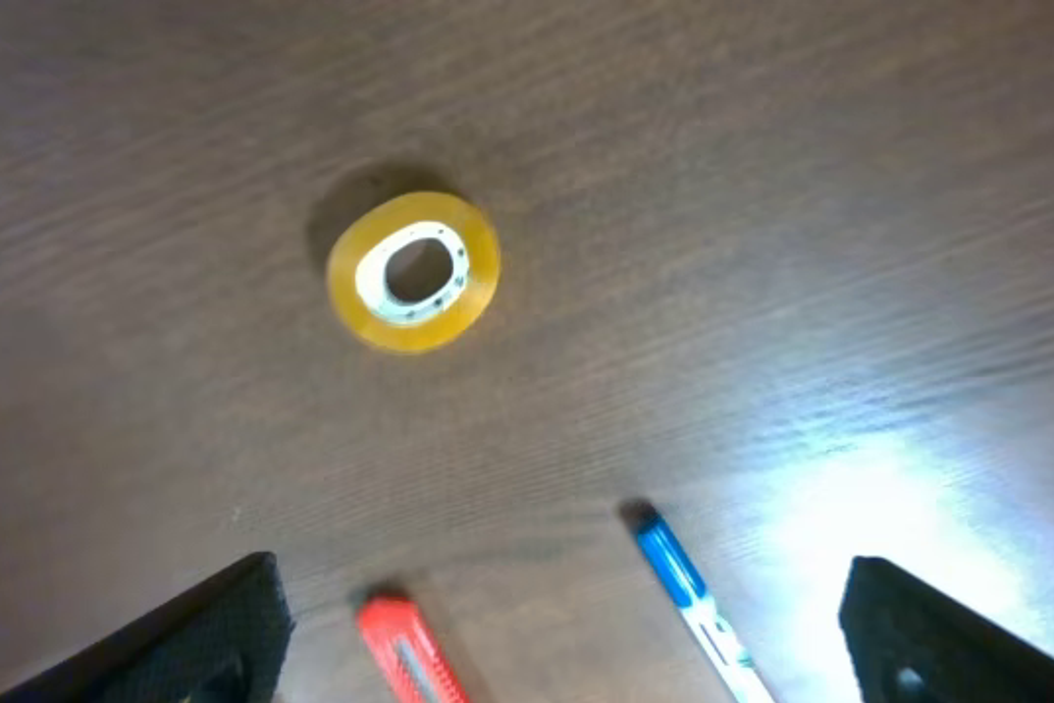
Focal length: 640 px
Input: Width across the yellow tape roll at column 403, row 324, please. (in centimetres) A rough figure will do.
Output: Approx. 6 centimetres
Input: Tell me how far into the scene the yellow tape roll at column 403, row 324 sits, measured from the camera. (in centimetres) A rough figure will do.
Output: Approx. 22 centimetres
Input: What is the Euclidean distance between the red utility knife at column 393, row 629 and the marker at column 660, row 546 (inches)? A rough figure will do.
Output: Approx. 5 inches
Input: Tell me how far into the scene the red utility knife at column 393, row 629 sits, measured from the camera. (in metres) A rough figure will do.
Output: Approx. 0.26 metres
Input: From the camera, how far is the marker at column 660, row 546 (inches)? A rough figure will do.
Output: Approx. 10 inches
